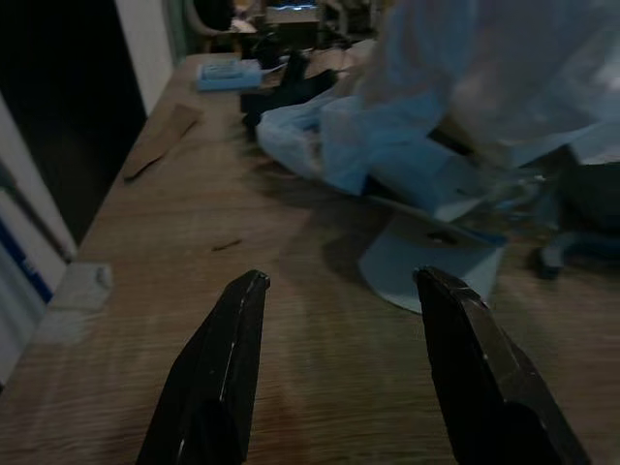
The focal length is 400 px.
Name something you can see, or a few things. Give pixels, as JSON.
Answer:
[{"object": "pale blue paper disc", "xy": [395, 266]}]

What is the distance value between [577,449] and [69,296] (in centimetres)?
20.2

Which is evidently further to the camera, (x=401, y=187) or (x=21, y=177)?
(x=21, y=177)

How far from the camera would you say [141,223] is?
0.788 feet

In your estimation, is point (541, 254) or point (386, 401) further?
point (541, 254)

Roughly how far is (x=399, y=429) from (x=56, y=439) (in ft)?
0.386

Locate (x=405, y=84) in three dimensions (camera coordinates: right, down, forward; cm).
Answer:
(4.9, -7.9, 21.2)

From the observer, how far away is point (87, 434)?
13.6 centimetres

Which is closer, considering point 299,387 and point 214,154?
point 299,387

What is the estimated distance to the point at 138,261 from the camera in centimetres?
21.1

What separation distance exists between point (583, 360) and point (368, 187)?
0.141 meters

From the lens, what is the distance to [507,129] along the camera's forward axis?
0.194 metres

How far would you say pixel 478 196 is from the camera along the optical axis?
22.0cm

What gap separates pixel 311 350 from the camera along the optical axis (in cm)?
16.3

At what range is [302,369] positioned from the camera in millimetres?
155

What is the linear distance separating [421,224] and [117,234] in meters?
0.178

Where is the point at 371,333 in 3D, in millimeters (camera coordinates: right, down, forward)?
(25, 44, 171)

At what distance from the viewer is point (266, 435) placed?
5.31 inches
